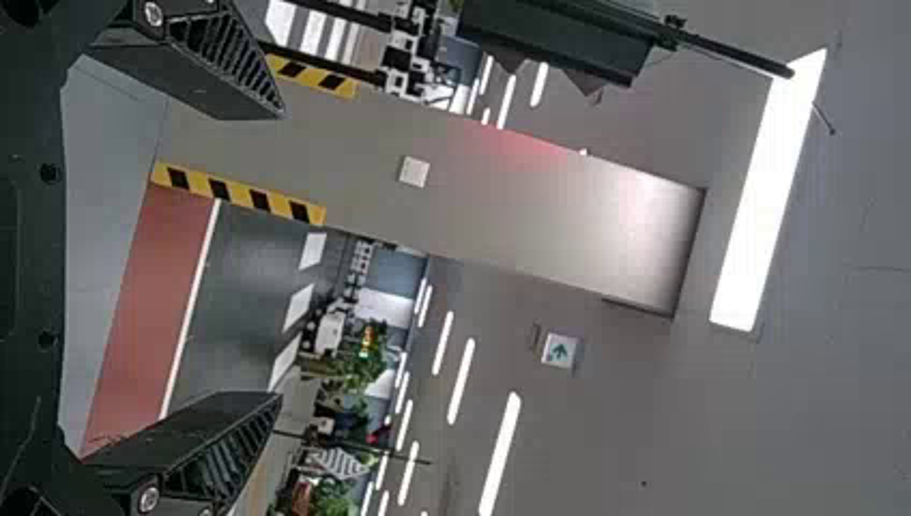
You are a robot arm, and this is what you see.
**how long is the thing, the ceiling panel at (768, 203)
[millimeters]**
1201 mm

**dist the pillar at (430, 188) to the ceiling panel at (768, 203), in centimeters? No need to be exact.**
148 cm

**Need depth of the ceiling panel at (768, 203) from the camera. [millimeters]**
1981 mm

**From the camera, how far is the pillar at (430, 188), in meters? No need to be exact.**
2.21 m

